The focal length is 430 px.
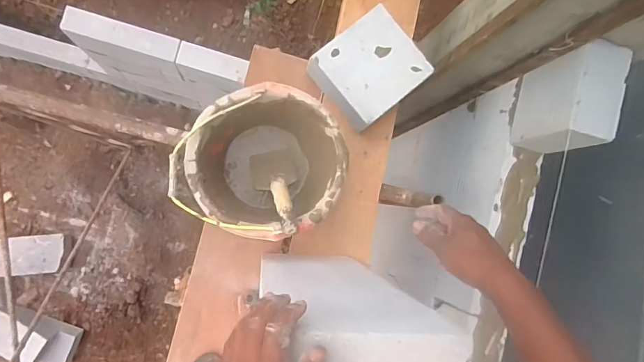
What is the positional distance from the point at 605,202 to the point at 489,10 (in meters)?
0.882

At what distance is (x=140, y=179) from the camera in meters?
2.691

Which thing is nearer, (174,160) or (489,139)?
(174,160)

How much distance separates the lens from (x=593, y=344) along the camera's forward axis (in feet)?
4.710

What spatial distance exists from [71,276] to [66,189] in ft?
1.719

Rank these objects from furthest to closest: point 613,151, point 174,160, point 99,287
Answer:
point 99,287, point 613,151, point 174,160

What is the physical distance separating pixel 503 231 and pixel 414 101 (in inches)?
25.74

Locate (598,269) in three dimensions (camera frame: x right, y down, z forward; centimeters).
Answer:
(92.3, 29.8, 147.7)

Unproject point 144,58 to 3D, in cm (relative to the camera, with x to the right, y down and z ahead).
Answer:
(-83.2, -57.0, 198.6)

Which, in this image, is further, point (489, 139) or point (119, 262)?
point (119, 262)

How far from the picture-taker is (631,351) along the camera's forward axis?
1.308 meters

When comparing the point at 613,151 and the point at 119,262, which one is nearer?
the point at 613,151

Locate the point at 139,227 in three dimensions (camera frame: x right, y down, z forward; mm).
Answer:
(-1132, 286, 2625)

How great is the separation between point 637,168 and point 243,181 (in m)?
1.286

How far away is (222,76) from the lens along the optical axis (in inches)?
78.75

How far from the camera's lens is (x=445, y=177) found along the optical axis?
141.9cm

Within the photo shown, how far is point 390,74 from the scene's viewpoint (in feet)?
3.193

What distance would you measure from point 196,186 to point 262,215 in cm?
21.2

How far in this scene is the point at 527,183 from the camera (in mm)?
1088

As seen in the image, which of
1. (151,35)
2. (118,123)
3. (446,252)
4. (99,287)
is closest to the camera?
(446,252)

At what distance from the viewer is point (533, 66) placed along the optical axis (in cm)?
105.9

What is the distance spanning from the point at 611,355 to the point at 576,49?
995 millimetres

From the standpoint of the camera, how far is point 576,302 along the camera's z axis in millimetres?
1527
